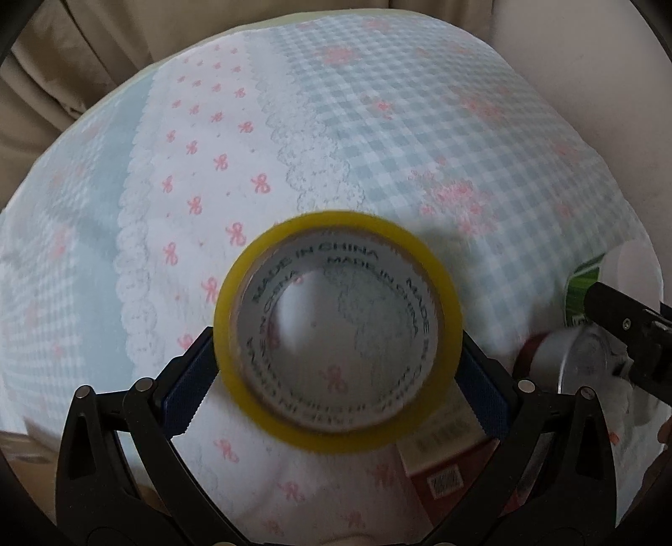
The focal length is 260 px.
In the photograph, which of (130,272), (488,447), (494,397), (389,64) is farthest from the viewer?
(389,64)

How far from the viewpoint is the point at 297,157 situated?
0.16 m

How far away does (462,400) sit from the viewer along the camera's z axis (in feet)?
0.34

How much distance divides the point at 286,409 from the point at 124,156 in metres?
0.26

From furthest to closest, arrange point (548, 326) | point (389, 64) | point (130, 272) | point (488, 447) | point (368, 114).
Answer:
point (389, 64)
point (368, 114)
point (130, 272)
point (548, 326)
point (488, 447)

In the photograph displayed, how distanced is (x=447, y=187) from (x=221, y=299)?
0.458 ft

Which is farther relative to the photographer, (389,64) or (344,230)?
(389,64)

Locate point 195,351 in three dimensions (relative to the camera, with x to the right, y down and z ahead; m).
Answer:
(-0.054, 0.035, 0.085)

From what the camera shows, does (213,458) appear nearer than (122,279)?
Yes

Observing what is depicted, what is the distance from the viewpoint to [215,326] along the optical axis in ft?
0.30

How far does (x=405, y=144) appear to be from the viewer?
15.9 centimetres

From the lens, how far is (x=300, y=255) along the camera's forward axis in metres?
0.11

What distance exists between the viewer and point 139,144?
0.585ft

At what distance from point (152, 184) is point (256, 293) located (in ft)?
0.47

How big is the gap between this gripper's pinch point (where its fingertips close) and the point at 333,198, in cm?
7.1

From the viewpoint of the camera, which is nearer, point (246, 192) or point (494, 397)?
point (494, 397)

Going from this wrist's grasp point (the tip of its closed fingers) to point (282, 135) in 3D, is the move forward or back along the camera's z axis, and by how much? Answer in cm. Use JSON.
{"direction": "forward", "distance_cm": 3.5}

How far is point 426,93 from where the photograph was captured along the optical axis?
0.18 meters

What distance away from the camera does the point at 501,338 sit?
0.11m

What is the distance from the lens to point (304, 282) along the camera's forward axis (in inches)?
4.83

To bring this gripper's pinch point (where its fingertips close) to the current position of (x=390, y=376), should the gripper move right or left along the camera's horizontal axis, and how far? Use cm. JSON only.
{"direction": "right", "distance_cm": 2.6}

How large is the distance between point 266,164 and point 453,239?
0.407 feet

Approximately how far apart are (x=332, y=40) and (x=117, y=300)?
1.131ft

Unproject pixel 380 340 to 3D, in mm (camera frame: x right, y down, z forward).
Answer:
(21, 37, 115)

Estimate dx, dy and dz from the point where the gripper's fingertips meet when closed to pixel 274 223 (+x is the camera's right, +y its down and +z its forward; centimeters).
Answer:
(-3.4, -5.5, 0.9)

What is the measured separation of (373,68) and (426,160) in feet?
0.44

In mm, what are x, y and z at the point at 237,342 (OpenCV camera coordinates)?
(-37, 31, 89)
